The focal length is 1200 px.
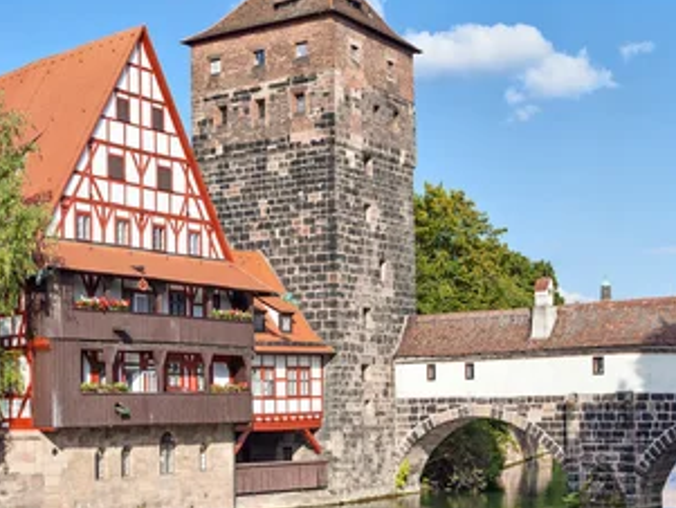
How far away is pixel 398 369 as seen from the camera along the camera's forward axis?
44348 millimetres

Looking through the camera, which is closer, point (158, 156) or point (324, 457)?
point (158, 156)

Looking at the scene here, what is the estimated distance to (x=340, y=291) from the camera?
4234 centimetres

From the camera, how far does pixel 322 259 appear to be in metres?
42.5

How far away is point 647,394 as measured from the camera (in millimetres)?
37650

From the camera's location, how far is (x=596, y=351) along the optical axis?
128 ft

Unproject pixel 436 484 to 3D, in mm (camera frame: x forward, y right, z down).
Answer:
(48224, 4017, 9347)

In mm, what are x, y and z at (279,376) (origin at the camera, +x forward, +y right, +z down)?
(40496, -1989, 4166)

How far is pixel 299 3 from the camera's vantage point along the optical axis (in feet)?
144

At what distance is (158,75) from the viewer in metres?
35.4

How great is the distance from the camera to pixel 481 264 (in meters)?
56.2

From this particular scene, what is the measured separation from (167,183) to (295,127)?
8690mm

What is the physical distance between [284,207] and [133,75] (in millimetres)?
10051

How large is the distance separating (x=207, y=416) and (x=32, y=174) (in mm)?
8802

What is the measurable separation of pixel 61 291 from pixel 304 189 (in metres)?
13.4

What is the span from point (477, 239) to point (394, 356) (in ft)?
47.4

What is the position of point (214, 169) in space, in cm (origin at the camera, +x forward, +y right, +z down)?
(4494, -463, -315)

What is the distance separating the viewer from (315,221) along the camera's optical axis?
4262 cm

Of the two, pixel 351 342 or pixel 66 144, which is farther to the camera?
pixel 351 342

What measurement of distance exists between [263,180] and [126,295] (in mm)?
11325

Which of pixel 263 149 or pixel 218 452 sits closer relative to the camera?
pixel 218 452
